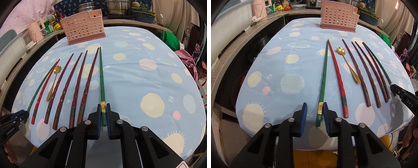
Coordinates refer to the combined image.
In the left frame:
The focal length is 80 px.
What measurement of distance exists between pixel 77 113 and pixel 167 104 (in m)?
0.163

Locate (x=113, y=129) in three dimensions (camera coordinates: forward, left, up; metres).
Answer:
(0.067, -0.009, -0.040)

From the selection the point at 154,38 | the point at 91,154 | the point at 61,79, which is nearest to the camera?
the point at 91,154

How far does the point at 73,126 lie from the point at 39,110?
109mm

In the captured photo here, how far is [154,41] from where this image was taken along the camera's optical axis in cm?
25.9

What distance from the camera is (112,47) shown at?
239 mm

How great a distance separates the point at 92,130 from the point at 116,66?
15.0 centimetres

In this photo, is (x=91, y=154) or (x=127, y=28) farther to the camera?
(x=127, y=28)

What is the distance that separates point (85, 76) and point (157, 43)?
12.51 inches

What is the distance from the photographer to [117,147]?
0.088m

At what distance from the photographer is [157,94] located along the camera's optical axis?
12.6 cm

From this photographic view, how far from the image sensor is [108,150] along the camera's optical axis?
8.8 cm

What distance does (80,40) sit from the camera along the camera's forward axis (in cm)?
31.9

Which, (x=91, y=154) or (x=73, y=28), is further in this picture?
(x=73, y=28)

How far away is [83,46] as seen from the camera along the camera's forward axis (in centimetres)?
28.0

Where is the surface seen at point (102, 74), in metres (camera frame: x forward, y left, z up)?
(0.172, 0.004, 0.027)

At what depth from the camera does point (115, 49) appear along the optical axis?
0.229m
